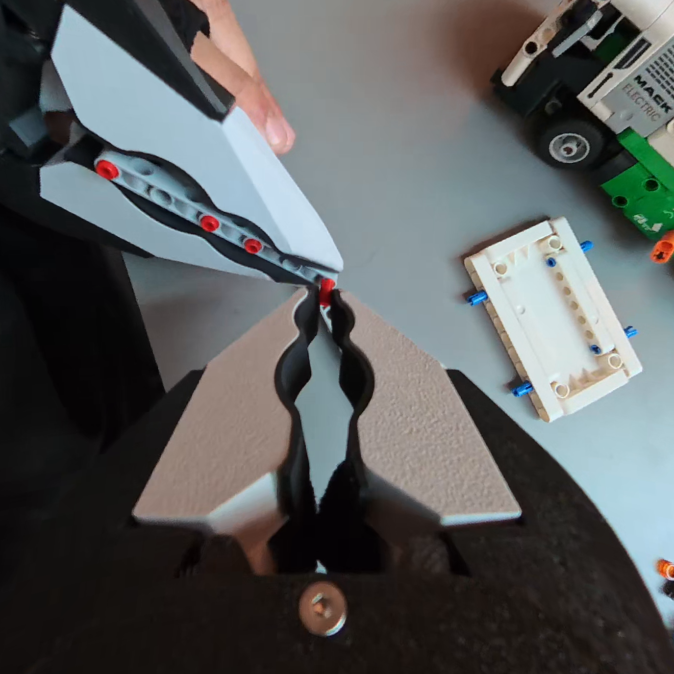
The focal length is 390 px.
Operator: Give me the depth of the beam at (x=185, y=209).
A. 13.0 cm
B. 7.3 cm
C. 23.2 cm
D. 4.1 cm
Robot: A
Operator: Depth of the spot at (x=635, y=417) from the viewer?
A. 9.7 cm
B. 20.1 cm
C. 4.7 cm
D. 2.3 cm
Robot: B
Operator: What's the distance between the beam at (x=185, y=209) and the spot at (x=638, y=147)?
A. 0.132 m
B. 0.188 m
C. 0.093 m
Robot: B
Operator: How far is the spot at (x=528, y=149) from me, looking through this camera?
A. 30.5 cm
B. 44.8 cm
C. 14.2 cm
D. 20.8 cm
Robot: D
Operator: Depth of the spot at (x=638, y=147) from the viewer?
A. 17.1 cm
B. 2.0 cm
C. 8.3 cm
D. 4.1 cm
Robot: A
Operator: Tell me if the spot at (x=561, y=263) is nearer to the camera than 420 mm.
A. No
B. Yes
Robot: B
